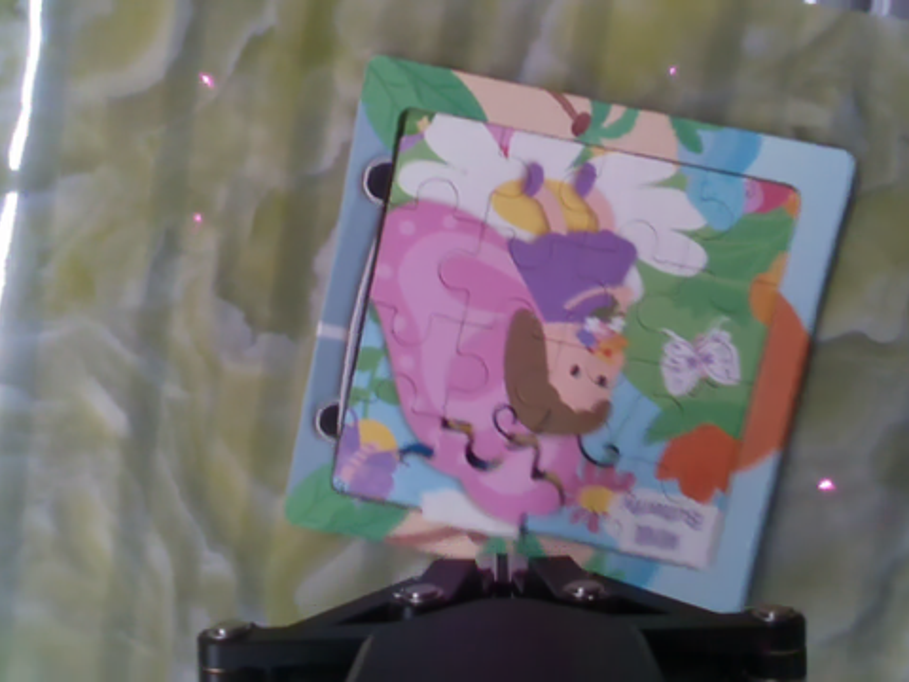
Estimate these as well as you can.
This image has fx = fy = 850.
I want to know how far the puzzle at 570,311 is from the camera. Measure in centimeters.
26

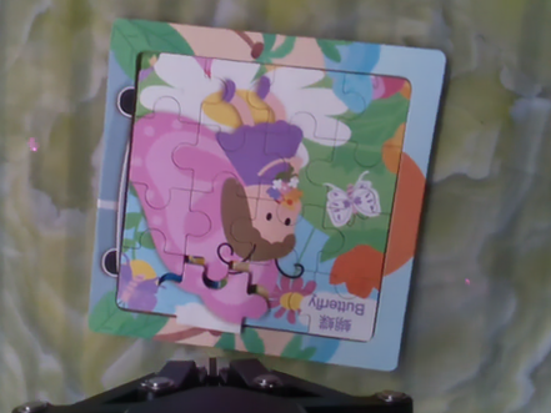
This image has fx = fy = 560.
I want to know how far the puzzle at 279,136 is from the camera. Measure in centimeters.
26

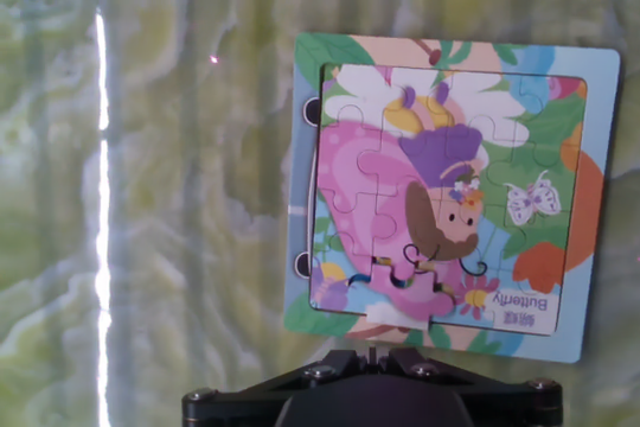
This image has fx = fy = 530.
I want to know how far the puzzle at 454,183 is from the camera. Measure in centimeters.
26

